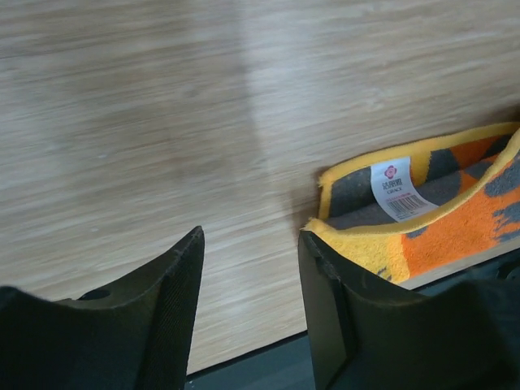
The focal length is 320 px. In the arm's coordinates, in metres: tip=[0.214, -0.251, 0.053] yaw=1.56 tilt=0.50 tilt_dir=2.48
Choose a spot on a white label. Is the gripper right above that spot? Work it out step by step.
White label: at (396, 194)
Where the gripper would land: (230, 195)
Error right in the picture ≈ 0.110 m
Error up in the picture ≈ -0.012 m
Picture right, in the arm's axes = (cos(yaw), sin(yaw)) = (cos(1.56), sin(1.56)) = (0.011, 1.000)
Picture up, in the arm's axes = (-sin(yaw), cos(yaw)) = (-1.000, 0.011)
Move = error right × picture right + error up × picture up = 0.110 × (0.011, 1.000) + (-0.012) × (-1.000, 0.011) = (0.013, 0.110) m
Target = tip + move = (0.214, -0.251) + (0.013, 0.110) = (0.227, -0.141) m
Length of the move = √(0.013² + 0.110²) = 0.111 m
Lined up (within 0.02 m)? 0.111 ≥ 0.02, so no
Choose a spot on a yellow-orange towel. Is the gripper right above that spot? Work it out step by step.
Yellow-orange towel: at (466, 171)
Where the gripper would land: (230, 195)
Error right in the picture ≈ 0.163 m
Error up in the picture ≈ 0.001 m
Picture right, in the arm's axes = (cos(yaw), sin(yaw)) = (cos(1.56), sin(1.56)) = (0.011, 1.000)
Picture up, in the arm's axes = (-sin(yaw), cos(yaw)) = (-1.000, 0.011)
Move = error right × picture right + error up × picture up = 0.163 × (0.011, 1.000) + 0.001 × (-1.000, 0.011) = (0.001, 0.163) m
Target = tip + move = (0.214, -0.251) + (0.001, 0.163) = (0.215, -0.088) m
Length of the move = √(0.001² + 0.163²) = 0.163 m
Lined up (within 0.02 m)? 0.163 ≥ 0.02, so no
